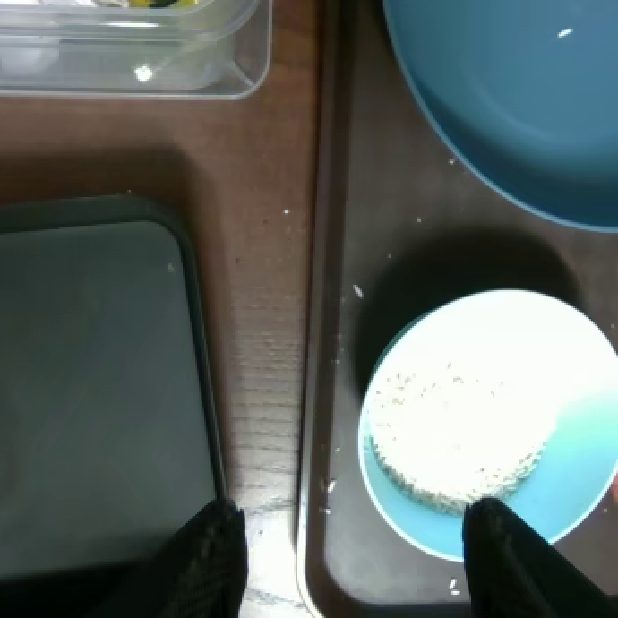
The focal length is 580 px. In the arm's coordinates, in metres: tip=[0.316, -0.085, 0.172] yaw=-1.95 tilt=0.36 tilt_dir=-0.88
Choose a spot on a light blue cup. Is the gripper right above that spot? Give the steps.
Light blue cup: pixel (515, 325)
Spot straight below the gripper: (280, 340)
Error right in the picture ≈ 0.104 m
Error up in the picture ≈ 0.008 m
Picture right, in the arm's axes = (cos(yaw), sin(yaw)) = (cos(-1.95), sin(-1.95)) = (-0.370, -0.929)
Picture up, in the arm's axes = (-sin(yaw), cos(yaw)) = (0.929, -0.370)
Move = error right × picture right + error up × picture up = 0.104 × (-0.370, -0.929) + 0.008 × (0.929, -0.370) = (-0.031, -0.100) m
New position = tip + move = (0.316, -0.085) + (-0.031, -0.100) = (0.285, -0.185) m
Length of the move = √((-0.031)² + (-0.100)²) = 0.105 m
Lined up (within 0.02 m)? 0.105 ≥ 0.02, so no
